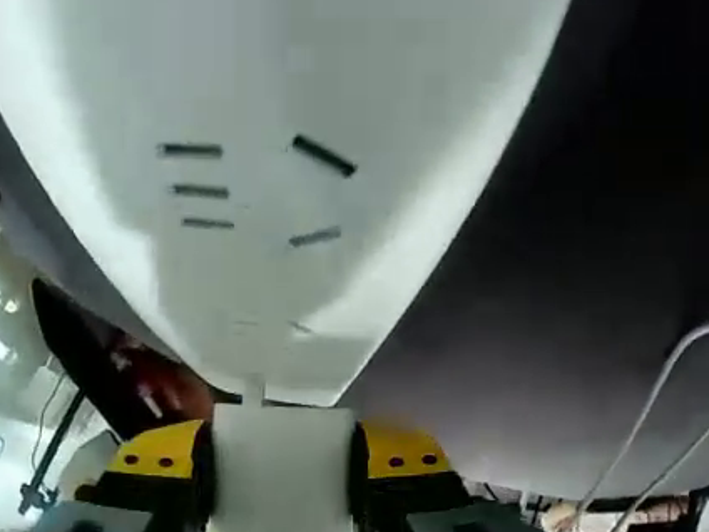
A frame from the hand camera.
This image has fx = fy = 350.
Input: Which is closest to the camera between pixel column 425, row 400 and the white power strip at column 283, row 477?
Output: white power strip at column 283, row 477
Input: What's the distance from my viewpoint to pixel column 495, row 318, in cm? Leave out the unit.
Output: 11.7
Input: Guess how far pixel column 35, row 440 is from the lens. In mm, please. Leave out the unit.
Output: 727
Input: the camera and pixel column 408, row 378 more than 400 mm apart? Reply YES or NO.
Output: NO
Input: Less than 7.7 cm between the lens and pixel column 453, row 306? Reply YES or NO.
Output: NO
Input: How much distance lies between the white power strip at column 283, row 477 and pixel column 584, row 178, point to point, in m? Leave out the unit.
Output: 0.106
